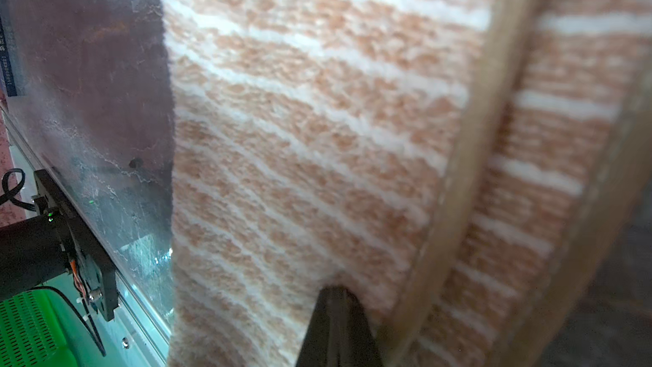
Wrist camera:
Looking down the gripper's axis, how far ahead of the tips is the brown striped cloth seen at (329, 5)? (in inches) roughly 0.5 inches
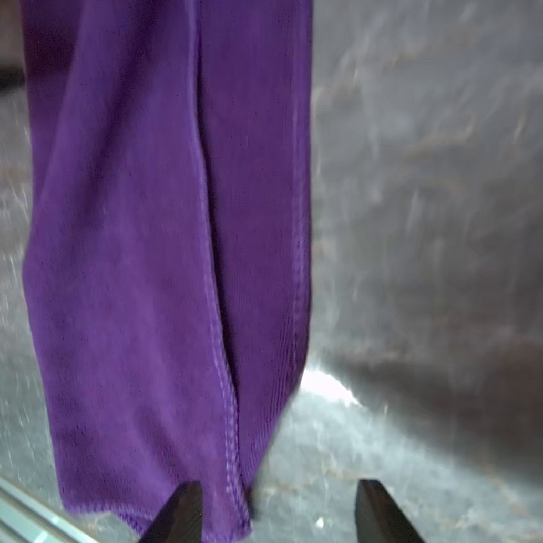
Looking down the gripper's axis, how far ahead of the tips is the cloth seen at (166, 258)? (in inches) roughly 3.5 inches
